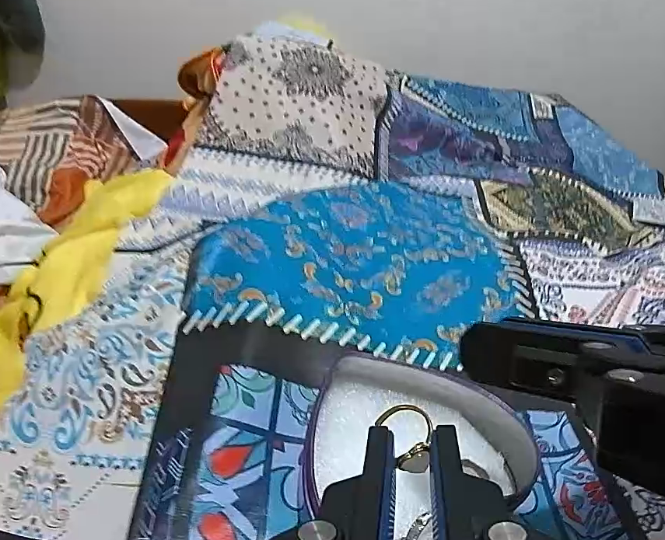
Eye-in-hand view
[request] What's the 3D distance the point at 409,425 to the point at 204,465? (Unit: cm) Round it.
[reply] 9 centimeters
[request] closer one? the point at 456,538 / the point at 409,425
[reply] the point at 456,538
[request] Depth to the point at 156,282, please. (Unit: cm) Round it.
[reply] 26 centimeters
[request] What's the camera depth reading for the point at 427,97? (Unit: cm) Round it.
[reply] 71 centimeters
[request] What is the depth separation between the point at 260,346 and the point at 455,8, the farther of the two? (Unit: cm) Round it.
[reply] 104 centimeters
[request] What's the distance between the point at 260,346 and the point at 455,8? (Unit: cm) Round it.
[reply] 140 centimeters
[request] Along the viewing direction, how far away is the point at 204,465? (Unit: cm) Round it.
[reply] 19 centimeters
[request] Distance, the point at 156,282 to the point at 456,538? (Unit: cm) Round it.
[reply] 23 centimeters
